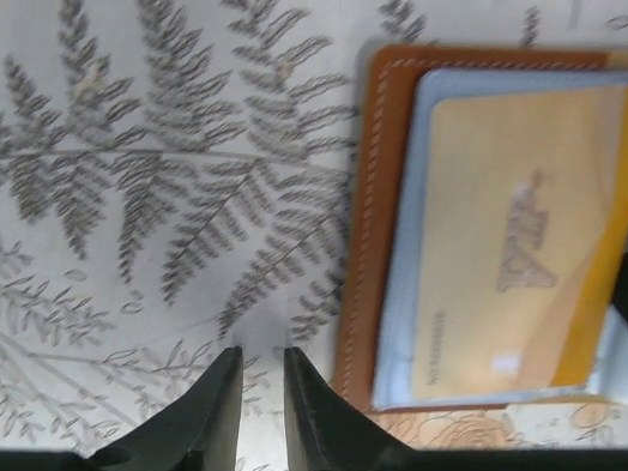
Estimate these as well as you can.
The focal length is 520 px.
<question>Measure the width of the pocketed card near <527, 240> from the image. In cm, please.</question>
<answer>Approx. 5.3 cm.</answer>
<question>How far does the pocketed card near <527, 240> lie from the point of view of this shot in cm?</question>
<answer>Approx. 13.2 cm.</answer>
